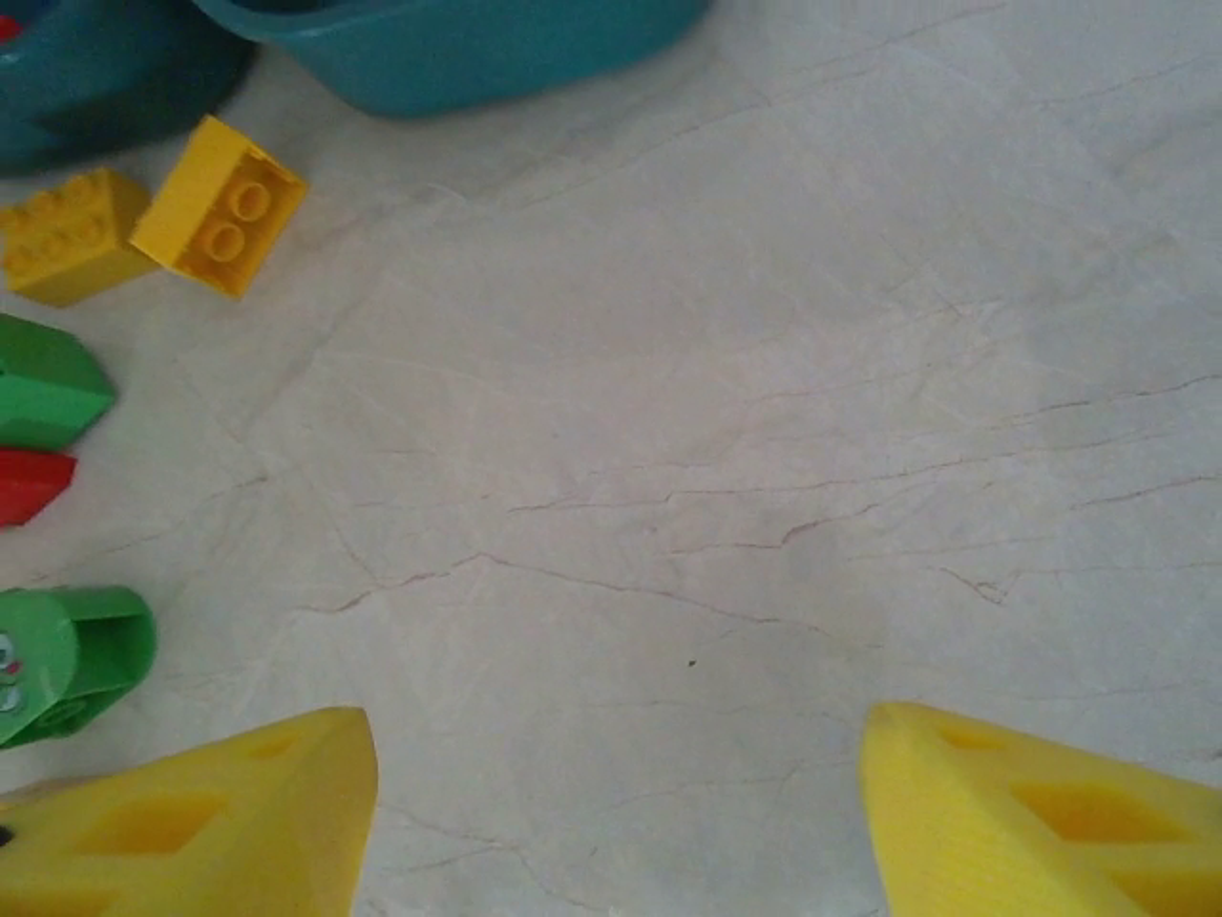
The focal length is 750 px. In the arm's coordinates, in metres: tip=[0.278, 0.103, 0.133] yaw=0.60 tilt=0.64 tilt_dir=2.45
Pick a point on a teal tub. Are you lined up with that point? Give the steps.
Teal tub: pixel (405, 58)
Where the gripper would land if it went straight down: (702, 649)
Gap right in the image ≈ -0.072 m
Gap up in the image ≈ 0.163 m
Image right, in the arm's axes = (cos(yaw), sin(yaw)) = (cos(0.60), sin(0.60)) = (0.825, 0.565)
Image up, in the arm's axes = (-sin(yaw), cos(yaw)) = (-0.565, 0.825)
Move = gap right · image right + gap up · image up = -0.072 · (0.825, 0.565) + 0.163 · (-0.565, 0.825) = (-0.151, 0.094) m
Goal = tip + move = (0.278, 0.103) + (-0.151, 0.094) = (0.127, 0.197) m
Distance to move = √((-0.151)² + 0.094²) = 0.178 m
Lined up (within 0.02 m)? 0.178 ≥ 0.02, so no
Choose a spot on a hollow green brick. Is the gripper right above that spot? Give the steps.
Hollow green brick: pixel (58, 390)
Where the gripper would land if it went straight down: (702, 649)
Gap right in the image ≈ -0.205 m
Gap up in the image ≈ 0.083 m
Image right, in the arm's axes = (cos(yaw), sin(yaw)) = (cos(0.60), sin(0.60)) = (0.825, 0.565)
Image up, in the arm's axes = (-sin(yaw), cos(yaw)) = (-0.565, 0.825)
Move = gap right · image right + gap up · image up = -0.205 · (0.825, 0.565) + 0.083 · (-0.565, 0.825) = (-0.216, -0.047) m
Goal = tip + move = (0.278, 0.103) + (-0.216, -0.047) = (0.062, 0.056) m
Distance to move = √((-0.216)² + (-0.047)²) = 0.221 m
Lined up (within 0.02 m)? 0.221 ≥ 0.02, so no
